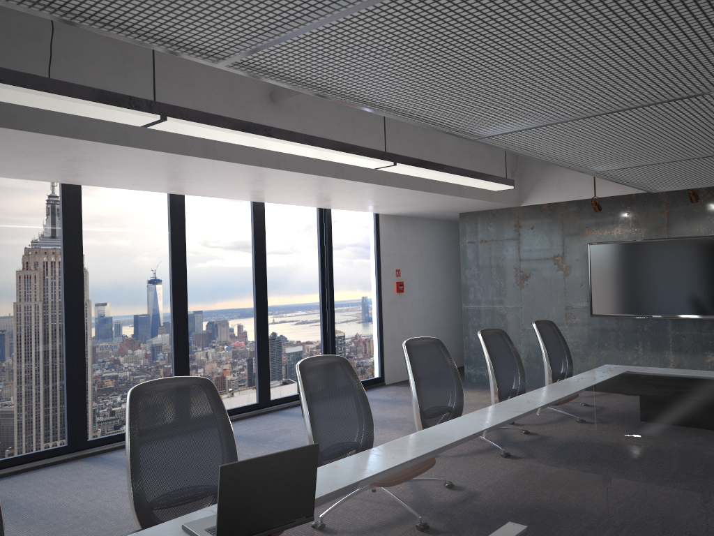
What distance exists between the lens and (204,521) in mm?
2102

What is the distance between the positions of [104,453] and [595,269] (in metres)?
6.07

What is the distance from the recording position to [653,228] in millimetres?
7566

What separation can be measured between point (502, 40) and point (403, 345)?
98.9 inches

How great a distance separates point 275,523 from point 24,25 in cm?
337

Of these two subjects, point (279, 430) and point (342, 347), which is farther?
point (342, 347)

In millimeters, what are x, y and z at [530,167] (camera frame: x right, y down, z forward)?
(2421, -1402, 8604)

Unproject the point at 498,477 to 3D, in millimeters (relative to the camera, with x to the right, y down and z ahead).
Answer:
(583, 861, 2540)

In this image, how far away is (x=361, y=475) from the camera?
2615 millimetres

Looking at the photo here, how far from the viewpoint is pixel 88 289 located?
19.6ft

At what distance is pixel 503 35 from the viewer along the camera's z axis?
1.91 metres

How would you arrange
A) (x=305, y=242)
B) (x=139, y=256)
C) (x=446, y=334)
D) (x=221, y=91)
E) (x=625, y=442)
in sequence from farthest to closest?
(x=446, y=334) → (x=305, y=242) → (x=139, y=256) → (x=221, y=91) → (x=625, y=442)

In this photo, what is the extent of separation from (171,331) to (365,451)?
13.8ft

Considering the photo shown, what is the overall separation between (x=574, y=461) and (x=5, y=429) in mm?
4842

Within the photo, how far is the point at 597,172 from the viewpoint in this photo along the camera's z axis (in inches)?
181

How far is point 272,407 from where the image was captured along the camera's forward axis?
25.0ft

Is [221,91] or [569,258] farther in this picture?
[569,258]

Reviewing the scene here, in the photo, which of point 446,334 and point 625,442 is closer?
point 625,442

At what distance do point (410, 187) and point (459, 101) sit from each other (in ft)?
13.5

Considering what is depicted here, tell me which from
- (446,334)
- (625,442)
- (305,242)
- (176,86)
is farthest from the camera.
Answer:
(446,334)

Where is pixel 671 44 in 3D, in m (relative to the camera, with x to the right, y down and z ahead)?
(1.03, -0.73, 2.03)

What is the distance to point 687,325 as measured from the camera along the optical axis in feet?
24.0

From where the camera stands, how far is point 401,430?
21.0ft
